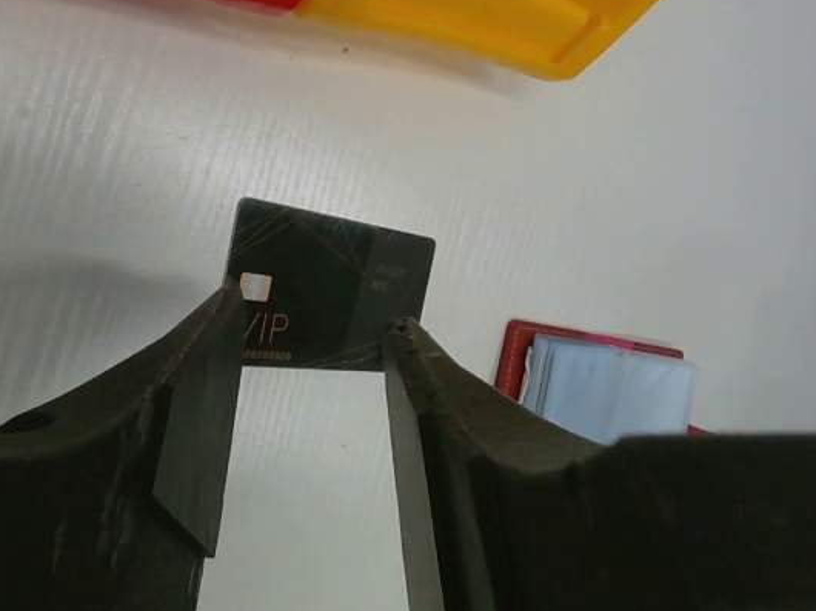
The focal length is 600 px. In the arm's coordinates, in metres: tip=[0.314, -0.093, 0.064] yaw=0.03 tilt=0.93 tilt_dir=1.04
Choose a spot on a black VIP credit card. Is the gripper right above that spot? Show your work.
Black VIP credit card: at (324, 279)
Going straight down, the gripper lands at: (230, 298)
Error right in the image ≈ 0.034 m
Error up in the image ≈ 0.003 m
Image right, in the arm's axes = (cos(yaw), sin(yaw)) = (cos(0.03), sin(0.03)) = (1.000, 0.030)
Image up, in the arm's axes = (-sin(yaw), cos(yaw)) = (-0.030, 1.000)
Move = error right × image right + error up × image up = 0.034 × (1.000, 0.030) + 0.003 × (-0.030, 1.000) = (0.034, 0.004) m
New position = tip + move = (0.314, -0.093) + (0.034, 0.004) = (0.348, -0.089) m
Length of the move = √(0.034² + 0.004²) = 0.034 m
Lined up (within 0.02 m)? 0.034 ≥ 0.02, so no
